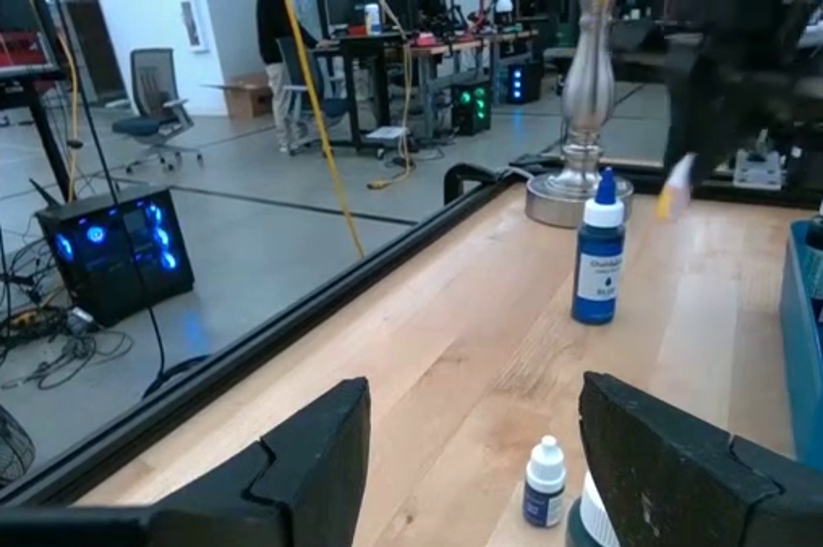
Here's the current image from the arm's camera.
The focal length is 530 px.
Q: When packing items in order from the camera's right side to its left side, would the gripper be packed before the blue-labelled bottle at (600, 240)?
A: no
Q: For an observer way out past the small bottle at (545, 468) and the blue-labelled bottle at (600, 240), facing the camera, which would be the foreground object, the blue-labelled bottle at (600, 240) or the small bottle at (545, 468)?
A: the blue-labelled bottle
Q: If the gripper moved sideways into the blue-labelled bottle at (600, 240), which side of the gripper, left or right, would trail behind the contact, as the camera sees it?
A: left
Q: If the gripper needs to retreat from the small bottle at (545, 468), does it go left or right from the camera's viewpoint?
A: left
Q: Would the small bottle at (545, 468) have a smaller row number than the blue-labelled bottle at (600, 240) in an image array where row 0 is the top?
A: no
